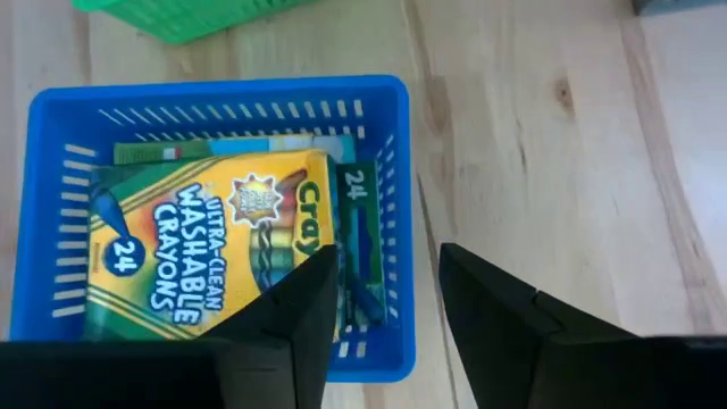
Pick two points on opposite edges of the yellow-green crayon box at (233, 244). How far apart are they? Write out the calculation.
True size: about 10.0 cm
Endpoints: (90, 255), (332, 238)
Size in the image = sqrt((332 - 90)^2 + (255 - 238)^2) = 243 px
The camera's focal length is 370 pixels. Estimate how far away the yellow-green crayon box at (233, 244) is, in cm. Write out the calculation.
Depth = focal length * true size / size in the image = 370 * 10.0 / 243 = 15.2 cm
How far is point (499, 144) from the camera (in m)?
0.201
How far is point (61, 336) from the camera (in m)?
0.145
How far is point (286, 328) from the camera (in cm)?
6.1
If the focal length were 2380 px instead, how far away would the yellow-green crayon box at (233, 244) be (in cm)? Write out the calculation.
Depth = focal length * true size / size in the image = 2380 * 10.0 / 243 = 97.9 cm
